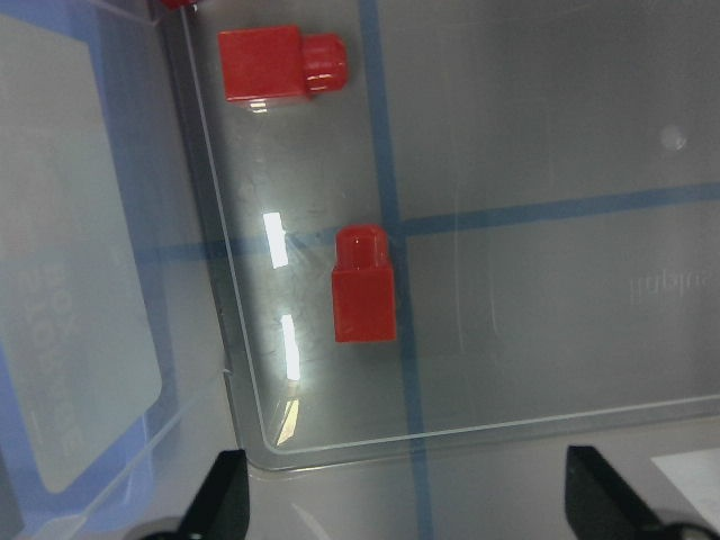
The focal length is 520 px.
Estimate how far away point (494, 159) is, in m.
0.284
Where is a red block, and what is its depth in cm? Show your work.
Location: (363, 284)
Opposite edges: (360, 225), (365, 341)
Size in the image = sqrt((365 - 360)**2 + (341 - 225)**2) = 116 px
Physical size ~ 5.9 cm
Distance = focal length * physical size / size in the image = 520 * 5.9 / 116 = 26.4 cm
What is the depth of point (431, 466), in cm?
32.3
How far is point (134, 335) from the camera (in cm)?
21.9
